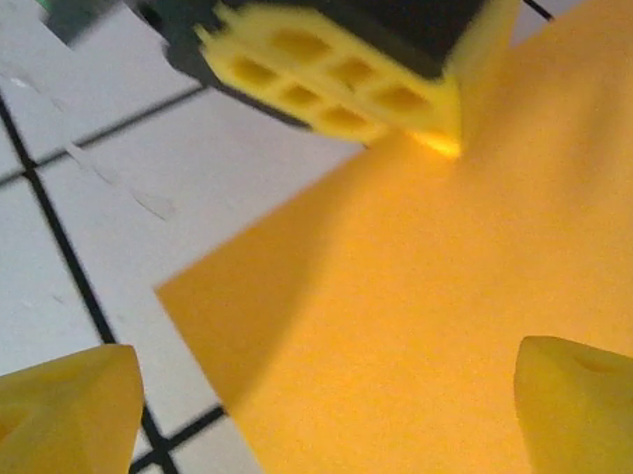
Find the left/right offset of the orange-yellow paper sheet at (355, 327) relative to the tips of the gripper. (in mm)
right: 10 mm

Teleop check — nudging the hand 20 mm forward, would it still be short of the orange-yellow paper sheet? Return a boolean.
true

